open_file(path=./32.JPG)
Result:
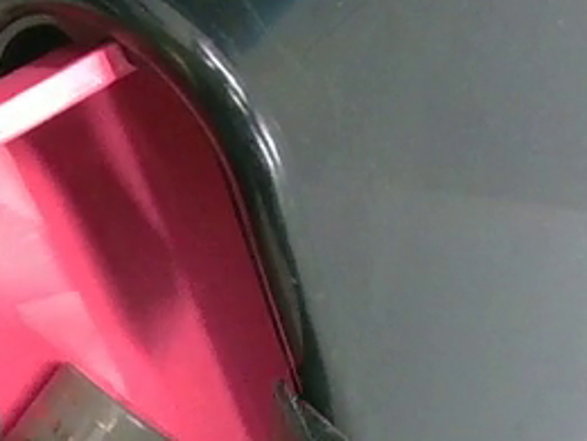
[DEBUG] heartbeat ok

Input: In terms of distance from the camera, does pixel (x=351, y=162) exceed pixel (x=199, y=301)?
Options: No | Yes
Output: No
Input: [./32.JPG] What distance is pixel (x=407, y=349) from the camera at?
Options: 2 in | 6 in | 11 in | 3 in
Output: 6 in
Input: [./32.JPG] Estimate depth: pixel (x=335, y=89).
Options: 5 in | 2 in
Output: 5 in
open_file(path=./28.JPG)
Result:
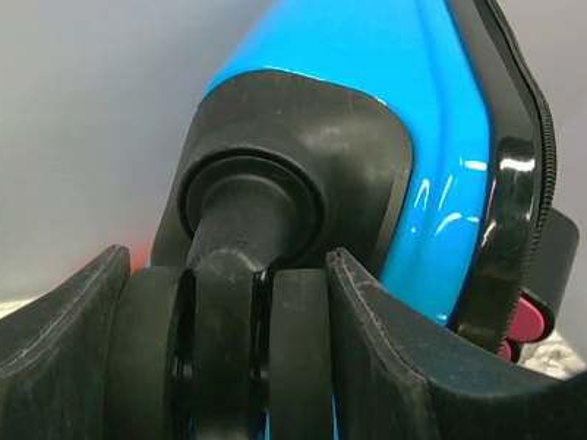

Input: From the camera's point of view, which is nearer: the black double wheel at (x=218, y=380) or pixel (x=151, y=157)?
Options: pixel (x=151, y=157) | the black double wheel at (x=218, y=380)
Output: the black double wheel at (x=218, y=380)
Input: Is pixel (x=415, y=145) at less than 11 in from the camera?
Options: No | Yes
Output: Yes
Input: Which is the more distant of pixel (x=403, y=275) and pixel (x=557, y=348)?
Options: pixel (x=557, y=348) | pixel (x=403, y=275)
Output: pixel (x=557, y=348)
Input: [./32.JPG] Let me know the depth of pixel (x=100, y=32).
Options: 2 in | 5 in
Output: 5 in
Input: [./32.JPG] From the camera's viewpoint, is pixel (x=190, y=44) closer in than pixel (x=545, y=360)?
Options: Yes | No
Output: Yes
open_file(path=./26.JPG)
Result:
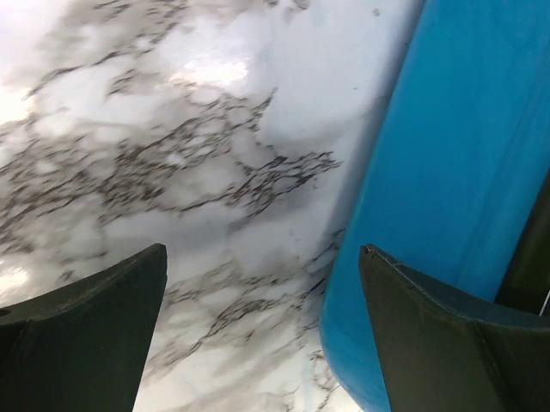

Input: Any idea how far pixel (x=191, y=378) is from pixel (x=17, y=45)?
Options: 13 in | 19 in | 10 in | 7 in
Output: 7 in
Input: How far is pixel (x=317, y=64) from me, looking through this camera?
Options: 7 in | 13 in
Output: 7 in
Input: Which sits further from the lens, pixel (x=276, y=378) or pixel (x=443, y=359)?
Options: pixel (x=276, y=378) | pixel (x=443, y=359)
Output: pixel (x=276, y=378)
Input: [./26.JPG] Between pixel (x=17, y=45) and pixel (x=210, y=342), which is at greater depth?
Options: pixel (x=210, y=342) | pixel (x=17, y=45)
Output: pixel (x=210, y=342)
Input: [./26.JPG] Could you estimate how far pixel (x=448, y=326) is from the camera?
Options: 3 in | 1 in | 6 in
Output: 3 in
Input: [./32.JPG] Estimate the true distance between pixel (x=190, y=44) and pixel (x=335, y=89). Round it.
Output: 1 in
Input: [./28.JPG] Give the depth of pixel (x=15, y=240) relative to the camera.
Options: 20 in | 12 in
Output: 20 in
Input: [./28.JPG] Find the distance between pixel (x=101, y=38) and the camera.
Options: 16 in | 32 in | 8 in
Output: 16 in
